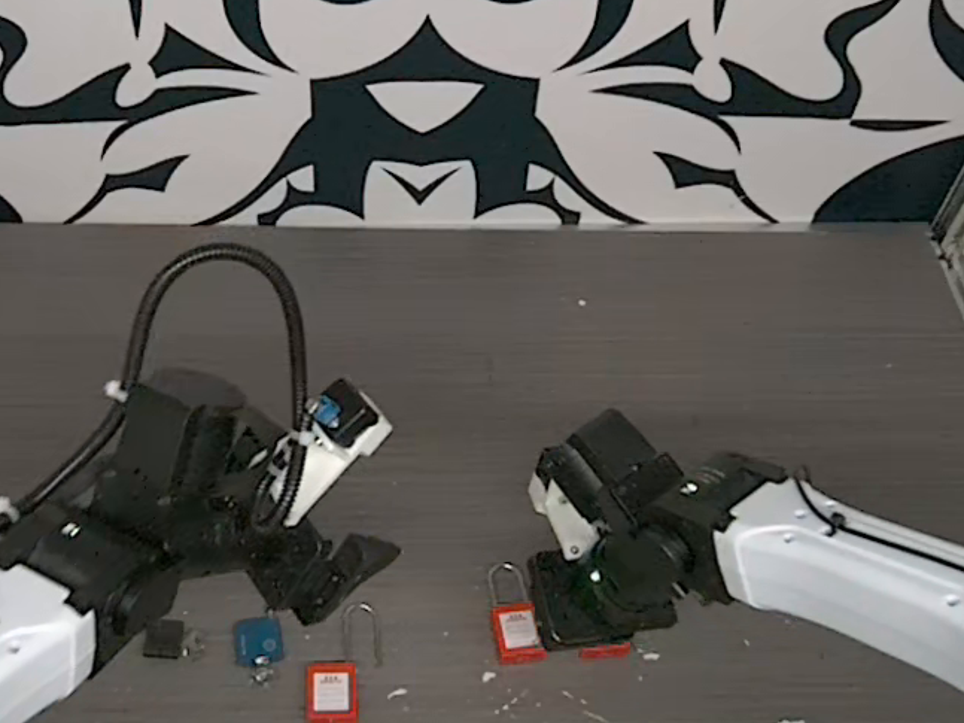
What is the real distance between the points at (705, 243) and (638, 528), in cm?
64.5
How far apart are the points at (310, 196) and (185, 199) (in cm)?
14.0
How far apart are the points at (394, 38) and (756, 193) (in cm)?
45.3
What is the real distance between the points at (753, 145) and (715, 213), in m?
0.101
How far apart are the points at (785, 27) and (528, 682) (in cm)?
67.5
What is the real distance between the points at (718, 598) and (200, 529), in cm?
30.4
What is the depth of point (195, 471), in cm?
64.1
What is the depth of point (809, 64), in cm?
114.6
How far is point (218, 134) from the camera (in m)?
1.189
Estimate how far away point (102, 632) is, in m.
0.575
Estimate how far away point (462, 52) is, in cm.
113.3
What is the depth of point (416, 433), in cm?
73.3
